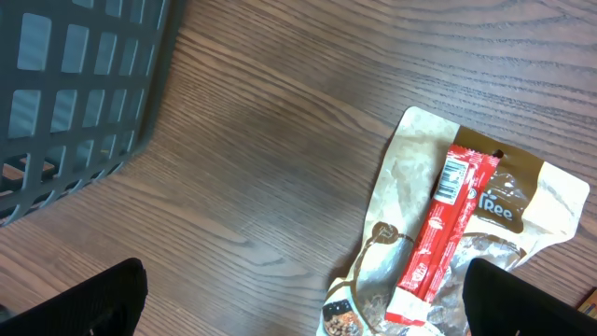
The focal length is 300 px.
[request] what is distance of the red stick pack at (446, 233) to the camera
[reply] 23 centimeters.
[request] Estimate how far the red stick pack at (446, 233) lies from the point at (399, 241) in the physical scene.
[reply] 5 centimeters.
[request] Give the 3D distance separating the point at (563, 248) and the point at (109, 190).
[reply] 44 centimeters.
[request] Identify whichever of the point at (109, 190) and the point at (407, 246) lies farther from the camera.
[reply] The point at (109, 190).
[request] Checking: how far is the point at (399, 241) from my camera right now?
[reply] 27 centimeters.
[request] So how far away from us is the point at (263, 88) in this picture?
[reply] 27 centimeters.
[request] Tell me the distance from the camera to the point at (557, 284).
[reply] 26 centimeters.
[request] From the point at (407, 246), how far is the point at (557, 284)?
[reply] 13 centimeters.
